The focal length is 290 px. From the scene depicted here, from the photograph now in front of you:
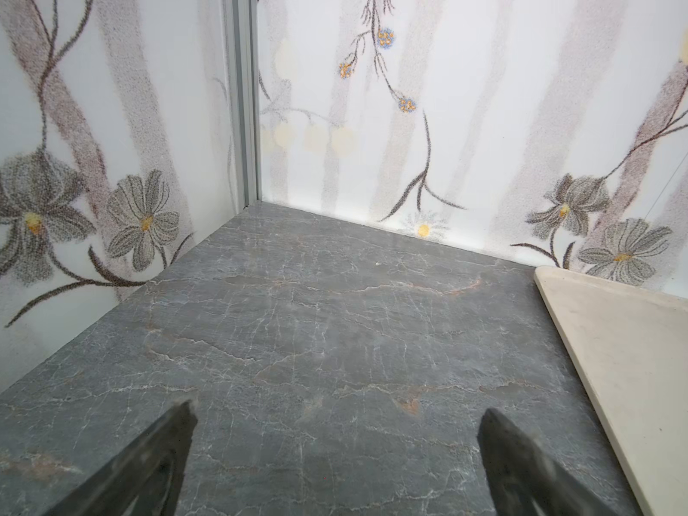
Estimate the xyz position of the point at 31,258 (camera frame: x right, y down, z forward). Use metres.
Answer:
(-0.263, 0.001, 0.233)

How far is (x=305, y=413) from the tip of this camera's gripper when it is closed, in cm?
13.5

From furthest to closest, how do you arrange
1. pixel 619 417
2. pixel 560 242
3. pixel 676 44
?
1. pixel 560 242
2. pixel 676 44
3. pixel 619 417

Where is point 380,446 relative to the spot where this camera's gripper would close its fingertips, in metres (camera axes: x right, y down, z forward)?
(0.029, 0.073, 0.108)

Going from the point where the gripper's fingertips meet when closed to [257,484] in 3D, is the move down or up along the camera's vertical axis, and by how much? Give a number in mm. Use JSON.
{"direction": "down", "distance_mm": 79}

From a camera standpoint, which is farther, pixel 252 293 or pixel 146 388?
pixel 252 293

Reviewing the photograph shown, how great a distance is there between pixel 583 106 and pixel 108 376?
0.576 meters

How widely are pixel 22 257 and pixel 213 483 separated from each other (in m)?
0.231

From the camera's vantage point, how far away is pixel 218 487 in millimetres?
171

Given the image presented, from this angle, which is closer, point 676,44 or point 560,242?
point 676,44

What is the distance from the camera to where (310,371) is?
0.241 meters

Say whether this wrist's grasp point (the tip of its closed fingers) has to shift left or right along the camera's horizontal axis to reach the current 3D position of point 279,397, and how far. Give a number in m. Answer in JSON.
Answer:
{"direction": "left", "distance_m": 0.046}

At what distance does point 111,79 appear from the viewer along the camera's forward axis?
0.870ft

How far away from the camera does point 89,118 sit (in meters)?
0.253

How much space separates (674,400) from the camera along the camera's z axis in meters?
0.263

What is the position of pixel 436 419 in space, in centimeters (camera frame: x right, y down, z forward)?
(7.0, 11.6, 22.4)

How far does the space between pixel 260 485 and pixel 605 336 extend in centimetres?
36.4

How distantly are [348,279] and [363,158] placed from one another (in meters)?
0.211

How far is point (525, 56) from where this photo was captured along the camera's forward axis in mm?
365

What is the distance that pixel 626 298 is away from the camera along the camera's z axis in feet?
1.257

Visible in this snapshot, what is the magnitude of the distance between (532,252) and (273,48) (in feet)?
1.618

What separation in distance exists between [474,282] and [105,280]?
16.93 inches

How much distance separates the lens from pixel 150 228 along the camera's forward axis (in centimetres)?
34.5

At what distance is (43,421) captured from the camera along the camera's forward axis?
0.184 m

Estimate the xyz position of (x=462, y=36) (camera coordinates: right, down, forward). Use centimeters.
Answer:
(14.9, -26.3, 36.8)

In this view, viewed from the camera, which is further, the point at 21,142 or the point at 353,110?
the point at 353,110

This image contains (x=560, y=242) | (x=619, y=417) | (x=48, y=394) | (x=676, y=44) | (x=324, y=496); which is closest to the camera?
(x=324, y=496)
